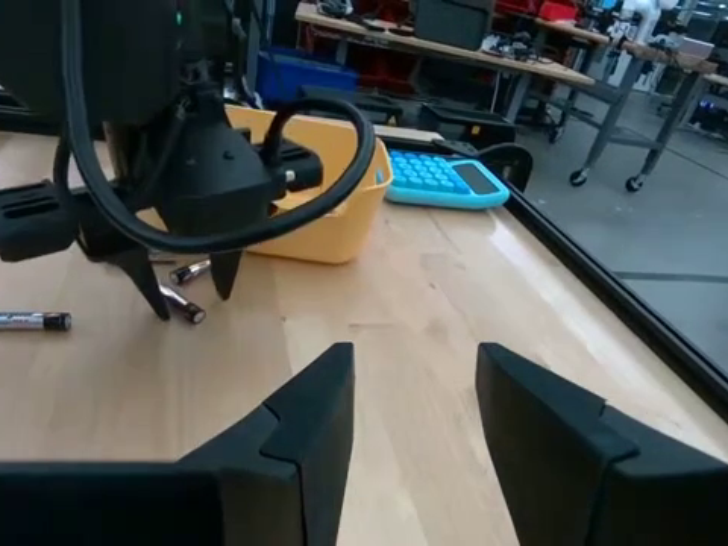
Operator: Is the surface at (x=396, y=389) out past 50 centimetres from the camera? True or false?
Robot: false
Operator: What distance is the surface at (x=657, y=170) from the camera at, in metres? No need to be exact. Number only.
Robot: 4.39
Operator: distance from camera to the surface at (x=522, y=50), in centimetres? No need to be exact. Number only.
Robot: 297
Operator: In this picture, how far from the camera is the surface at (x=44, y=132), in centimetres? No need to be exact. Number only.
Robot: 51
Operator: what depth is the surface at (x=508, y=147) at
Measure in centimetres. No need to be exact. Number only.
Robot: 67
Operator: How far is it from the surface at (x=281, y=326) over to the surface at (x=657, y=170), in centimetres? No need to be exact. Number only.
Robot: 499
